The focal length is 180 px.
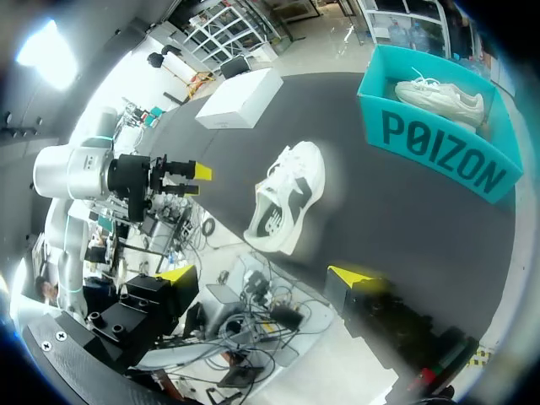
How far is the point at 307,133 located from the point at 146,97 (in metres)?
4.976

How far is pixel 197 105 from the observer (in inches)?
46.88

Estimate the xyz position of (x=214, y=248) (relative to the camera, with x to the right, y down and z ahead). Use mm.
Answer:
(-472, 417, 1621)

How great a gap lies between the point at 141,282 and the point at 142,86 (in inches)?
208.34

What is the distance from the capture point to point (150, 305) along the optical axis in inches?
2.22

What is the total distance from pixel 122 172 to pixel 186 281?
0.255 metres

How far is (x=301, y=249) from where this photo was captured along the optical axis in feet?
1.293

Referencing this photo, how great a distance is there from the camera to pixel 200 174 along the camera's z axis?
297 millimetres

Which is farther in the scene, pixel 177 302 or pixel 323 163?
pixel 323 163

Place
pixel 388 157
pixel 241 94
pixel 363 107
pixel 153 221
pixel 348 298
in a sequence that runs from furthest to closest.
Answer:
pixel 153 221 > pixel 241 94 > pixel 388 157 > pixel 363 107 > pixel 348 298

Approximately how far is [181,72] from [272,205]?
5.343m

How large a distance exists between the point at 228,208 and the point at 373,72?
588 mm

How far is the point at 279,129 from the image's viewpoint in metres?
0.565

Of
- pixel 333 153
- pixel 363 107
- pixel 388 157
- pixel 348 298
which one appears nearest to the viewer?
pixel 348 298

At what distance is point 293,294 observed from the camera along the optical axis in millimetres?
979

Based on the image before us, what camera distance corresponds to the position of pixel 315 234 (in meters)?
0.386

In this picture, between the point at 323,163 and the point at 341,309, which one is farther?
the point at 323,163

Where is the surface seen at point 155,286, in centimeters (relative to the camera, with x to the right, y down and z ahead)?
(-4.8, 3.7, 6.3)

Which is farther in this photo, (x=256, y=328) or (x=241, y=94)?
(x=256, y=328)

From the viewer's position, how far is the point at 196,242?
5.894ft

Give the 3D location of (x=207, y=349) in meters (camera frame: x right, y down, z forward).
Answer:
(-0.339, 0.861, 0.756)

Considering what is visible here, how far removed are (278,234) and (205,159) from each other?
57.0cm

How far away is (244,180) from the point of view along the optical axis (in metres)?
0.572
